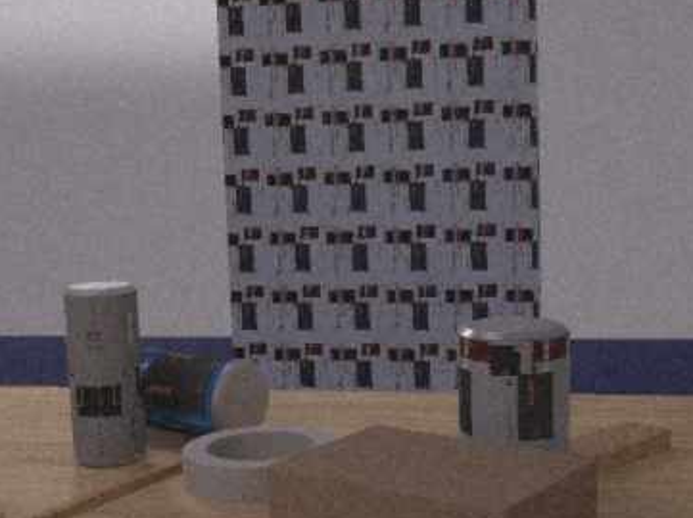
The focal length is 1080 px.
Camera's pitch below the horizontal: 6°
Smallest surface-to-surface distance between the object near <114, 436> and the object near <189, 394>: 1.2 in
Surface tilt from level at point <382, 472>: 0°
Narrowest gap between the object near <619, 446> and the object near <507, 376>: 0.4 in
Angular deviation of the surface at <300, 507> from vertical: 0°
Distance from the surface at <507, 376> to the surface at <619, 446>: 5.1 in
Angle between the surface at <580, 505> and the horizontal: 90°
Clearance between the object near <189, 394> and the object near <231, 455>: 1.2 in
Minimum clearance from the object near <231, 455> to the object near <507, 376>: 3.4 in
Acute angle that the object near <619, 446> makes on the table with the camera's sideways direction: 40°
